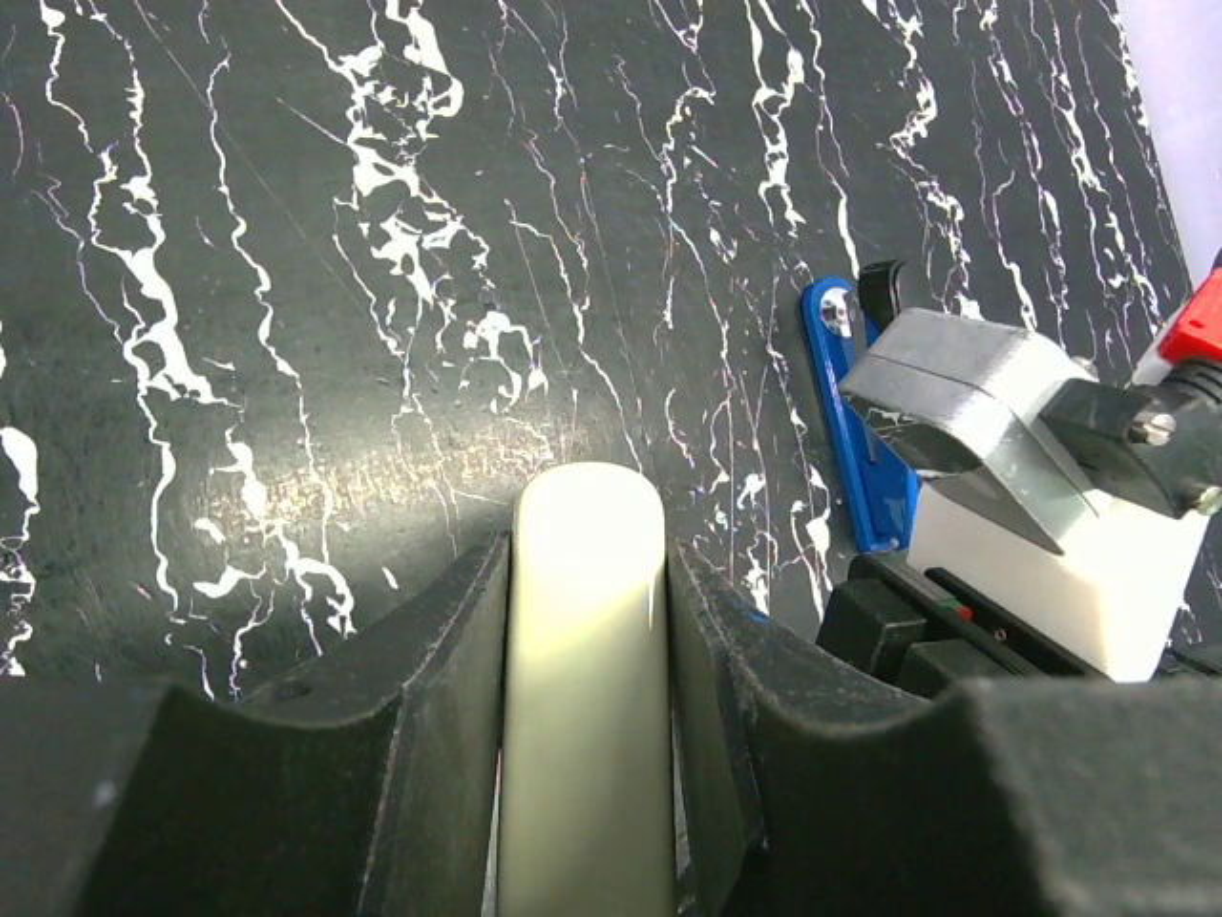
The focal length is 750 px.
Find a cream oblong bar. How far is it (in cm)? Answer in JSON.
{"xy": [587, 816], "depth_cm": 11.7}
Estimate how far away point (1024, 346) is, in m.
0.125
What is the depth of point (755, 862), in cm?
7.1
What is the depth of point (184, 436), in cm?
27.8
